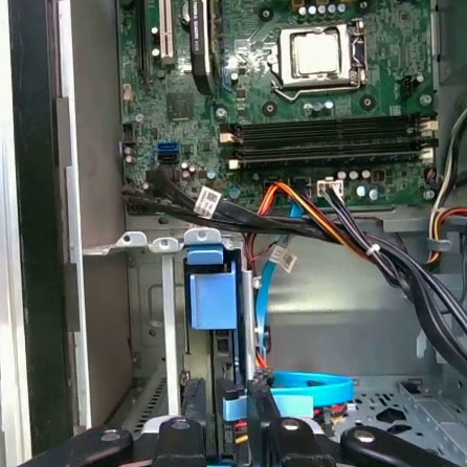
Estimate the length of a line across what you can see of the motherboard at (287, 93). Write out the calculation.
Physical span ≈ 24.6 cm
Endpoints: (121, 93), (435, 93)
Span in the image = 435 - 121 = 314 px
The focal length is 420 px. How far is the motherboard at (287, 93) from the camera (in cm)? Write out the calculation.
Distance from the camera = focal length * physical span / span in the image = 420 * 24.6 / 314 = 32.9 cm
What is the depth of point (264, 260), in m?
0.311
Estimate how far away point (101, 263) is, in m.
0.290
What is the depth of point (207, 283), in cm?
19.7
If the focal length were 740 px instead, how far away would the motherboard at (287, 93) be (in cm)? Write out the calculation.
Distance from the camera = focal length * physical span / span in the image = 740 * 24.6 / 314 = 58.0 cm
